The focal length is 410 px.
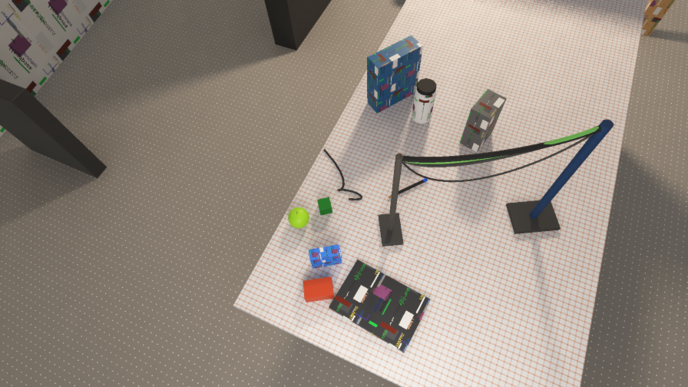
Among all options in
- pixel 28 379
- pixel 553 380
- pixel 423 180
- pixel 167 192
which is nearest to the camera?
pixel 553 380

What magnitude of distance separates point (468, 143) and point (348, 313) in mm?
644

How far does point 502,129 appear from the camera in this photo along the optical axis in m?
1.346

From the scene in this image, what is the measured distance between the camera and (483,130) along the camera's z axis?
3.988ft

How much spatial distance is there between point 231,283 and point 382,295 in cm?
108.9

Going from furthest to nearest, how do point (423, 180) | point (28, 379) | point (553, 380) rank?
point (28, 379)
point (423, 180)
point (553, 380)

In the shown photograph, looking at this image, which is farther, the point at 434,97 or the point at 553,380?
the point at 434,97

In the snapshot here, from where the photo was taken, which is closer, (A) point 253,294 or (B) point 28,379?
(A) point 253,294

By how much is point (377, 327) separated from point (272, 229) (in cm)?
113.8

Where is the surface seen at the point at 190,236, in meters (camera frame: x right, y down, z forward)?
(-0.780, 0.216, 2.095)

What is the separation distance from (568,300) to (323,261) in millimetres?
648

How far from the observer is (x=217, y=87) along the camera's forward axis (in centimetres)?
257.5

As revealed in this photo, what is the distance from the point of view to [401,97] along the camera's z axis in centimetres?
141.5

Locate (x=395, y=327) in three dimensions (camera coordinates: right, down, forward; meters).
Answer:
(0.132, 0.341, 1.054)

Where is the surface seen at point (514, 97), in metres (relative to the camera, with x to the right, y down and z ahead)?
(0.578, -0.325, 1.406)

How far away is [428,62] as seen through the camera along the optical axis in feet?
4.937

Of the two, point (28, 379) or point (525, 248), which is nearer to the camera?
point (525, 248)

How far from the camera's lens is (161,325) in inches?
74.32

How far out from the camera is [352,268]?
3.721ft

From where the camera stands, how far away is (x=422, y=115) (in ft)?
4.367

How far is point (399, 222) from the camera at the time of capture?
119.1cm

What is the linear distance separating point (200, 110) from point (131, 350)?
1.369 metres

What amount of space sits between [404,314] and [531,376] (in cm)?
33.1
